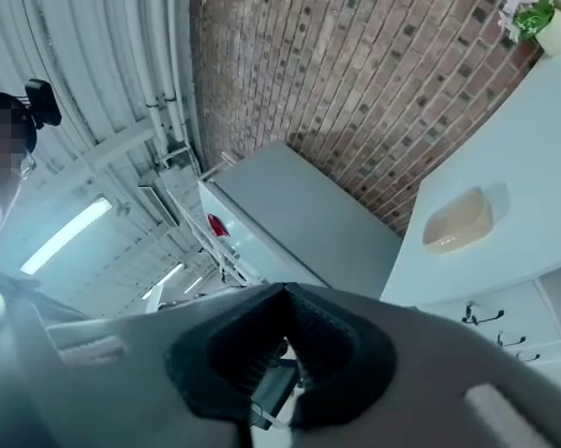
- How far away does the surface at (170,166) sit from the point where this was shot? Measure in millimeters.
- 1870mm
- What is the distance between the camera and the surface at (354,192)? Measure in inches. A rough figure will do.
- 40in
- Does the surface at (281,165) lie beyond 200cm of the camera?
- No
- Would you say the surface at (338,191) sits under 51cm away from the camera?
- No
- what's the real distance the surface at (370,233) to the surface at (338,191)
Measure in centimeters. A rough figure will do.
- 27cm
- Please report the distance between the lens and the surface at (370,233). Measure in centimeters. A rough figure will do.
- 89cm
